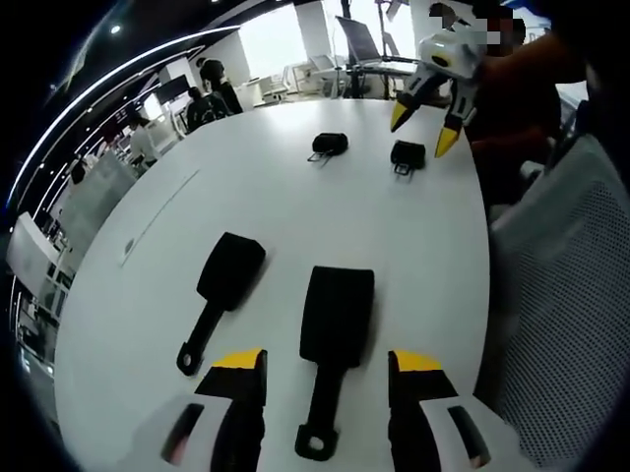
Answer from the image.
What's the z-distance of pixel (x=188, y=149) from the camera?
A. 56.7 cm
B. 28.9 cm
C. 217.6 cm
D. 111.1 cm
A
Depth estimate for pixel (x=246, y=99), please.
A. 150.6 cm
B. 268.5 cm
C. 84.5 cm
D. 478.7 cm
B
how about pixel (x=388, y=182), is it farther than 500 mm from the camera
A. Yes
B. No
B
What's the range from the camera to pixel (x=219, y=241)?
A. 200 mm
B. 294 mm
A
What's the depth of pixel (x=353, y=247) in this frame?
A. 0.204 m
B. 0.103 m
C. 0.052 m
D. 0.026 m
A
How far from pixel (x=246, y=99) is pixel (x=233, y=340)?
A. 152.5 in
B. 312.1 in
A
